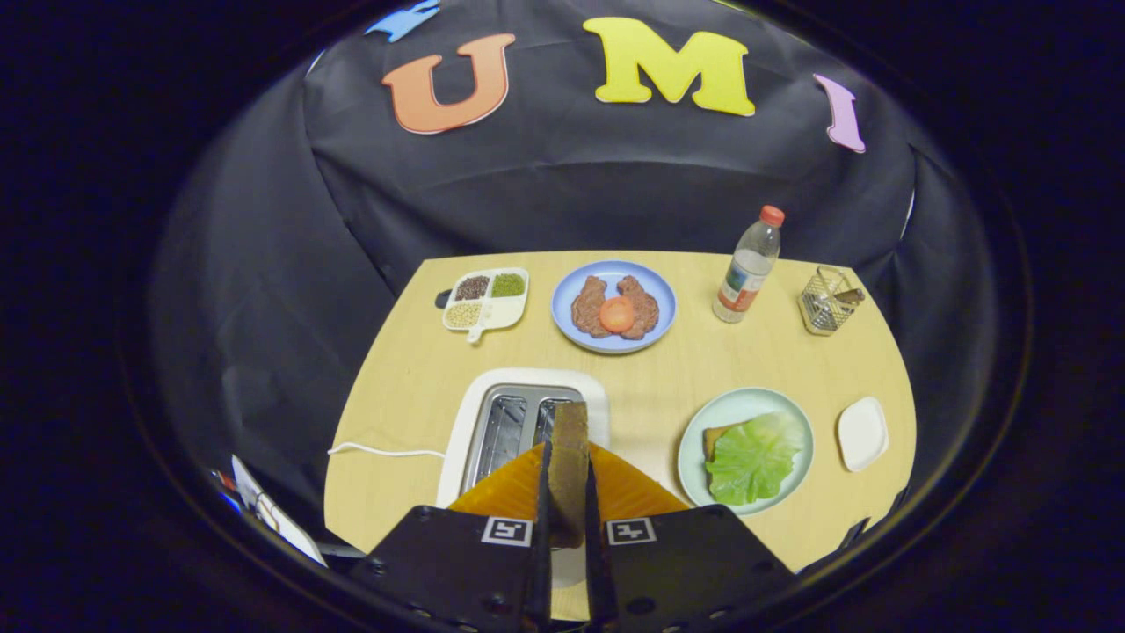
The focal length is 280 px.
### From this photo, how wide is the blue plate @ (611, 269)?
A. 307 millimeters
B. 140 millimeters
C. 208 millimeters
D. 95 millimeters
C

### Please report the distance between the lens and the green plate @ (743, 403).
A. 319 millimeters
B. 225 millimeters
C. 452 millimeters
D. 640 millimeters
A

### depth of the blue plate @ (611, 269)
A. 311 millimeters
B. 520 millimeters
B

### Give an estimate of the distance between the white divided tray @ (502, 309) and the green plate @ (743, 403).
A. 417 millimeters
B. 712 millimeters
A

